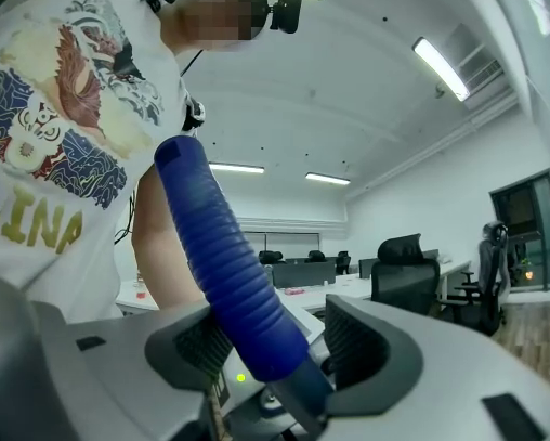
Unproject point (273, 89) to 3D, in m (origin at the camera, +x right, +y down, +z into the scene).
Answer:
(-0.036, -2.122, 2.215)

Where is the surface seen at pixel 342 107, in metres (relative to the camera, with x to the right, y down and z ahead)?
(1.213, -2.026, 2.452)

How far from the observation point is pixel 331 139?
3.24 meters

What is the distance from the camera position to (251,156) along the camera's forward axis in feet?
12.84

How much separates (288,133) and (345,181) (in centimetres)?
185.9

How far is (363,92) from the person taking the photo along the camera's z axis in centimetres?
209.5

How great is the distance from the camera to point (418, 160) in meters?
2.69

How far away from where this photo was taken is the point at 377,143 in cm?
318.1

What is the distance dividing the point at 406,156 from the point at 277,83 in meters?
3.21

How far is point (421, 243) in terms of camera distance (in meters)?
2.72

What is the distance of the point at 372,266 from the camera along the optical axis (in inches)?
43.15

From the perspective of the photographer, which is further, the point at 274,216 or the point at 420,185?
the point at 274,216

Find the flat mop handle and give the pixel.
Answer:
[221,254]

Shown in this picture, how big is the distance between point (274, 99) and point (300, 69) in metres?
0.67

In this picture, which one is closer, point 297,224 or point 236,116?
point 236,116

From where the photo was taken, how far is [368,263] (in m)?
1.78

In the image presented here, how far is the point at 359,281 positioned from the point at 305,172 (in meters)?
3.55

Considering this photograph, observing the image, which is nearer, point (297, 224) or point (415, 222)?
point (415, 222)
